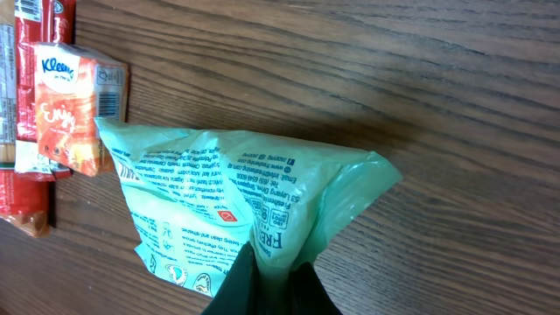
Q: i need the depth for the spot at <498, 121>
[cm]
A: 12 centimetres
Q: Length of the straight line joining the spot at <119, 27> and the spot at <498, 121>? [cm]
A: 21 centimetres
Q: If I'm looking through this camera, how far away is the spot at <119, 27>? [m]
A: 0.18 metres
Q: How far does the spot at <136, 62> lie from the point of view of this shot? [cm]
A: 18 centimetres
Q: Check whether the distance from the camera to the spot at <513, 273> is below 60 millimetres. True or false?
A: false
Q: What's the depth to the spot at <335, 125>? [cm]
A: 14 centimetres
